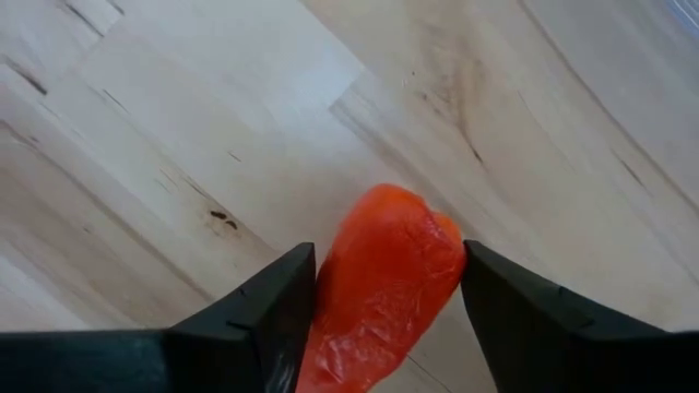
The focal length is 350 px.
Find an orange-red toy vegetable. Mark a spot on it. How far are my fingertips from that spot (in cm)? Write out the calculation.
Where the fingertips would meet: at (387, 259), depth ≈ 10.9 cm
Orange-red toy vegetable: at (391, 269), depth ≈ 9.2 cm
Forward = object depth - fingertip depth = 9.2 - 10.9 = -1.7 cm
Right of the fingertips ≈ 0.0 cm
Down from the fingertips ≈ 0.0 cm
Distance = √(forward² + right² + down²) = √((-1.7)² + 0.0² + 0.0²) = 1.7 cm
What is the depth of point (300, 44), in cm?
12.4
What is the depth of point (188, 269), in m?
0.12
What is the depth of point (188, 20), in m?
0.12
